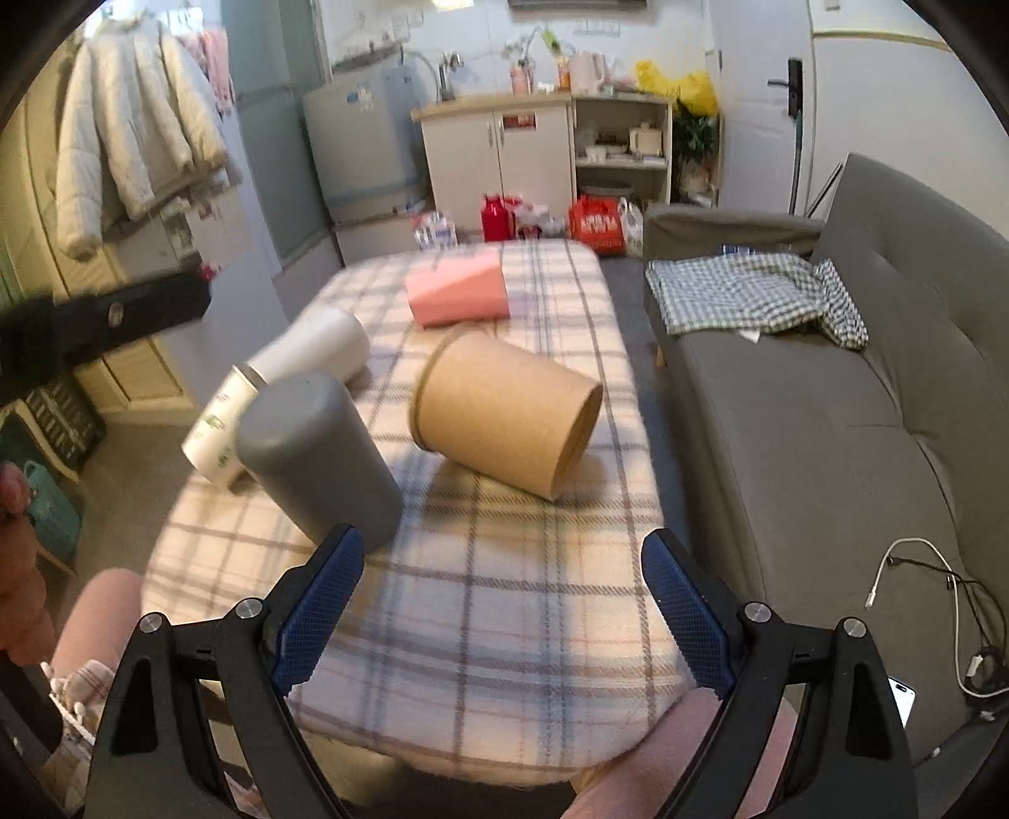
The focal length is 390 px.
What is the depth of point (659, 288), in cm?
79.2
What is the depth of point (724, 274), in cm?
77.0
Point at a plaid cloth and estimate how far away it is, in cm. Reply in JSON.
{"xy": [506, 646], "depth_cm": 17.7}
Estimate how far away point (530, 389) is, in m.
0.20
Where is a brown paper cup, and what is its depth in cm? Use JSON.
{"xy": [502, 411], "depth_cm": 19.9}
